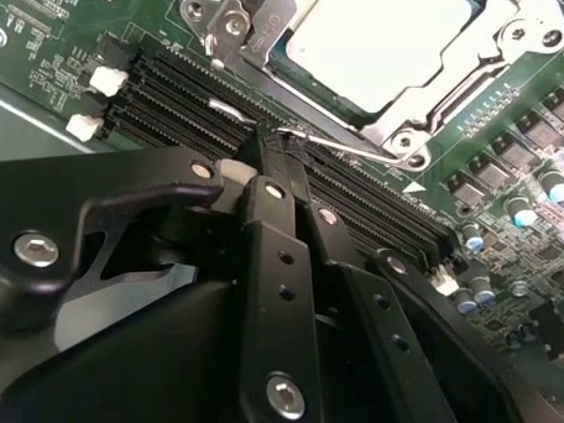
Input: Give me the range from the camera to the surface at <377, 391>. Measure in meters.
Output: Around 0.078 meters.
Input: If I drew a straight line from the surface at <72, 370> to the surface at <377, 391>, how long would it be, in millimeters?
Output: They're about 45 millimeters apart.
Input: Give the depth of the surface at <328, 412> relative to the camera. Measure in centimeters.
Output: The surface at <328, 412> sits about 7.5 centimeters away.
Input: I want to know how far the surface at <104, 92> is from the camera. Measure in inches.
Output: The camera is 5.8 inches from the surface at <104, 92>.
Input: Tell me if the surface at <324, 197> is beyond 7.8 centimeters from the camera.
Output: yes
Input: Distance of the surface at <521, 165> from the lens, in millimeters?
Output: 174 millimeters.
